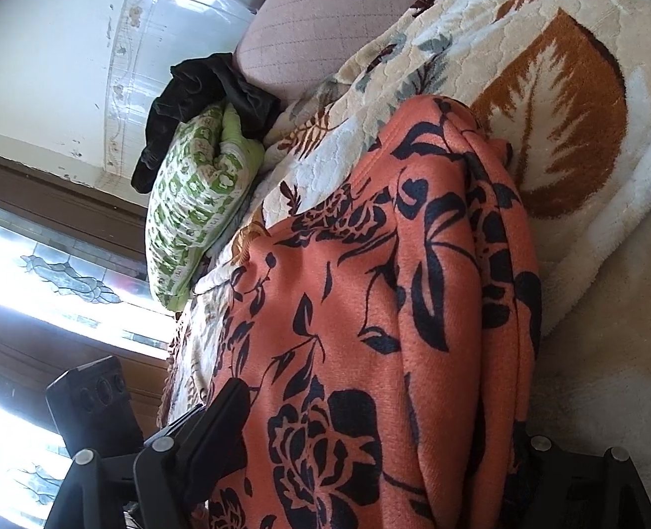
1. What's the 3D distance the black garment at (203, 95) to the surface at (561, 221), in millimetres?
616 millimetres
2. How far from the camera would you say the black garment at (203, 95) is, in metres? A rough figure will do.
0.50 metres
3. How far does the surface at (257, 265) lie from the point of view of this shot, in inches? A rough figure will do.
9 inches
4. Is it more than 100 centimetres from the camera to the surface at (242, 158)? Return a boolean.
False
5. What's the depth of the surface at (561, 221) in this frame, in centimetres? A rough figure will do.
10 centimetres
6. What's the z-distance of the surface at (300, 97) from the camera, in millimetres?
418 millimetres
